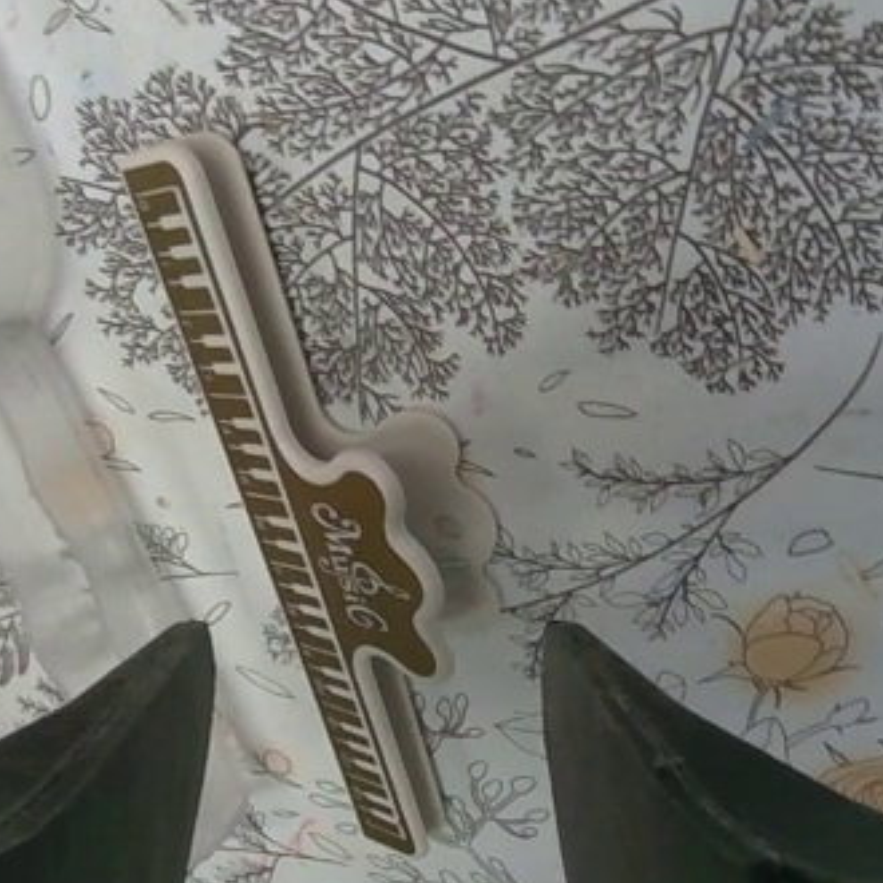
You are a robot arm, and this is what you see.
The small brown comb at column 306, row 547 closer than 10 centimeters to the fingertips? yes
